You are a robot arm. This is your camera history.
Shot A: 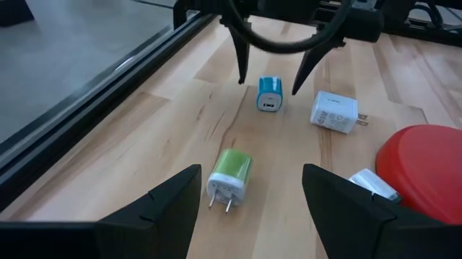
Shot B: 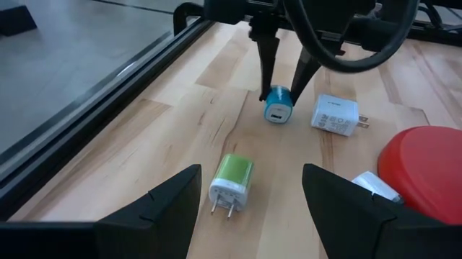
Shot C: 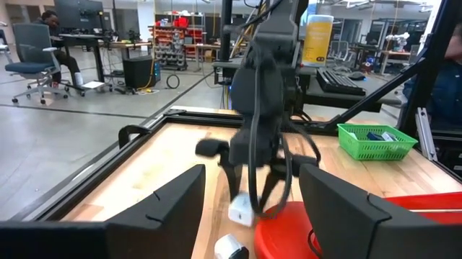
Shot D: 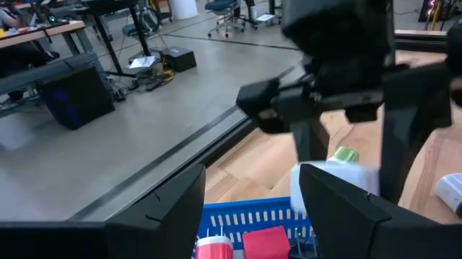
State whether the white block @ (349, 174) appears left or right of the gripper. right
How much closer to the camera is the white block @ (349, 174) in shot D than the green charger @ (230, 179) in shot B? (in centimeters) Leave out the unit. 5.7
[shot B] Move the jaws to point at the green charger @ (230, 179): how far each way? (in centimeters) 1.2 to the left, 3.8 down
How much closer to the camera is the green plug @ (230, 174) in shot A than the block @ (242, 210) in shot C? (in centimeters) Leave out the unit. 16.8
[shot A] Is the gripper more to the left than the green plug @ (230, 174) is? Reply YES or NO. NO.
